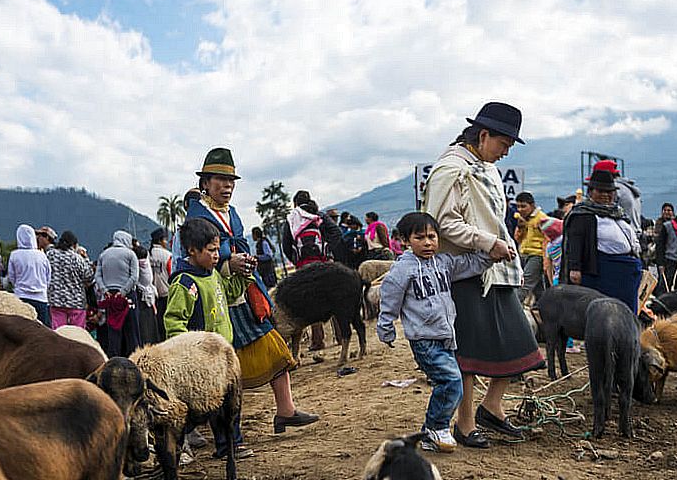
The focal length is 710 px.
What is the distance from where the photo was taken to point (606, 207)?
265 inches

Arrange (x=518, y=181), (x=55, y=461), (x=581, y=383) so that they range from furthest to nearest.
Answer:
(x=518, y=181)
(x=581, y=383)
(x=55, y=461)

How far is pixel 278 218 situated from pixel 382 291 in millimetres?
40803

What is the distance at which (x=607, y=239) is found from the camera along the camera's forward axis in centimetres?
676

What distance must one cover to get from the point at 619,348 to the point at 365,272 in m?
6.99

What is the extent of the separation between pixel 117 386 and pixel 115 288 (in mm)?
5803

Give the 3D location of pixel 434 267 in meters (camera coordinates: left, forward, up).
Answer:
(-0.67, 5.06, -0.20)

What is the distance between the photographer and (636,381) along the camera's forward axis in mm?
6812

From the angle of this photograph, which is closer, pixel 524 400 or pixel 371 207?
pixel 524 400

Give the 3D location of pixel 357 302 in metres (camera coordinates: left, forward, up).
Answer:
(-0.27, 10.17, -0.90)

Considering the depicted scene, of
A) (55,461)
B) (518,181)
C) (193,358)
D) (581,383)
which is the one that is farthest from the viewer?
(518,181)

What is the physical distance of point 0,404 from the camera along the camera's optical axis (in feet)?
7.81

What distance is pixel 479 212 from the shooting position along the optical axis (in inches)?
206

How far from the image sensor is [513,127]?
519 cm

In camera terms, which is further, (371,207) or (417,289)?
(371,207)

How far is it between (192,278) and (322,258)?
6.21m

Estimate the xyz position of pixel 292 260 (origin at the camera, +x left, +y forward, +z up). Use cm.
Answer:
(74, 1144, -33)

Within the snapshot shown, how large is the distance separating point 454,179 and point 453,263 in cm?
61

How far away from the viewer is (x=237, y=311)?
5.48 meters

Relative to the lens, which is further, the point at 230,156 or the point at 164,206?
the point at 164,206

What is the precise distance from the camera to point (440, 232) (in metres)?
5.22

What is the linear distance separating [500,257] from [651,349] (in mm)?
2761

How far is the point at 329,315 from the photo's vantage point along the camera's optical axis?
10064 millimetres
